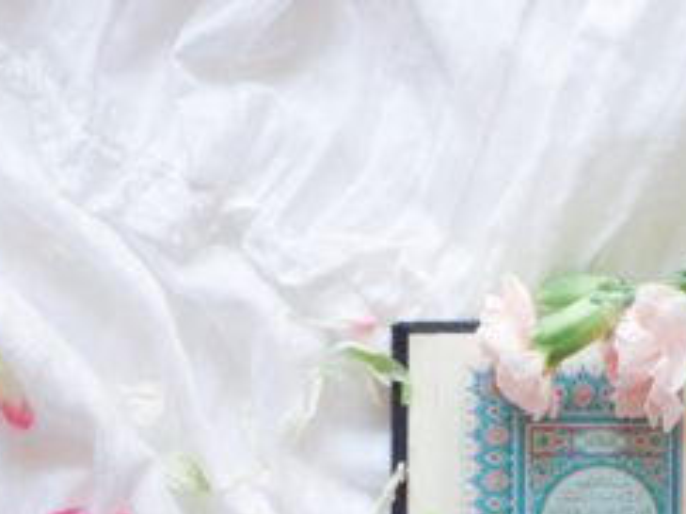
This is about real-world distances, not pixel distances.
point (43, 306) to point (23, 43) dist: 0.10 m
the white flower near (518, 351) to the pink flower near (653, 354) dist: 0.05 m
point (667, 83) to point (320, 512) dist: 0.20 m
sensor-to-point (667, 83) distance: 0.79 m
the white flower near (518, 351) depth estimate: 0.76 m
